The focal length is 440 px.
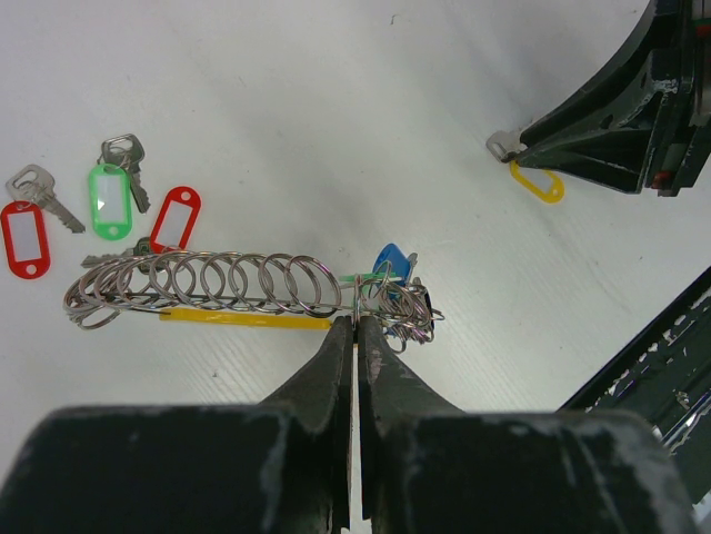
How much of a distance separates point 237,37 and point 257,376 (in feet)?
0.76

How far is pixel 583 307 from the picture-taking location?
12.98 inches

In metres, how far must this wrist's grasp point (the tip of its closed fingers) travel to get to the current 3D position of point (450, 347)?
0.18

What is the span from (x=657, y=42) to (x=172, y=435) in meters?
0.28

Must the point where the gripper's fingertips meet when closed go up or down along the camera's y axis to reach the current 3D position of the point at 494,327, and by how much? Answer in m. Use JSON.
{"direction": "down", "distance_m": 0.025}

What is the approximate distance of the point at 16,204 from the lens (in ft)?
0.87

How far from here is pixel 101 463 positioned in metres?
0.03

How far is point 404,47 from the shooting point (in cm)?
31.9

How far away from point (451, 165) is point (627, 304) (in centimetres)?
17.7

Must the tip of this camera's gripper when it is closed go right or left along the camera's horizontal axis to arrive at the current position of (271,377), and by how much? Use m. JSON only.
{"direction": "left", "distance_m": 0.057}

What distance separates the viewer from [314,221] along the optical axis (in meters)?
0.30

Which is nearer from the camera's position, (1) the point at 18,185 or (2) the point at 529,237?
(1) the point at 18,185

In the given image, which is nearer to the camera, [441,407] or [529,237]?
[441,407]

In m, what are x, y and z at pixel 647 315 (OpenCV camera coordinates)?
(0.225, 0.039, 0.339)

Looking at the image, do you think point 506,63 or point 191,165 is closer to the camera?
point 191,165

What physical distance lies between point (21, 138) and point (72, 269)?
88 mm

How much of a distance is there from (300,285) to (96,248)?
13.0cm

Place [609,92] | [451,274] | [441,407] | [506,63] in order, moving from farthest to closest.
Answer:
1. [506,63]
2. [451,274]
3. [609,92]
4. [441,407]

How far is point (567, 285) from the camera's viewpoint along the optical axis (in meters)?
0.33

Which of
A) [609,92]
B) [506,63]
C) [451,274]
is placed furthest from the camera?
[506,63]

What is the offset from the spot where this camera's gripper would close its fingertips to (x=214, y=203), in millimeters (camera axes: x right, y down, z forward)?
(-95, -61, 137)

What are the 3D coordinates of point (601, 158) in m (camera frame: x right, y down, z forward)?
(0.150, -0.067, 0.269)

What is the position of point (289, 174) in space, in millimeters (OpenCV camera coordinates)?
(-50, -63, 297)

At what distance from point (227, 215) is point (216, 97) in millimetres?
81

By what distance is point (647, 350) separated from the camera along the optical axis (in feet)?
1.10

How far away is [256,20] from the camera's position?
30.1cm

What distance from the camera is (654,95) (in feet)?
0.67
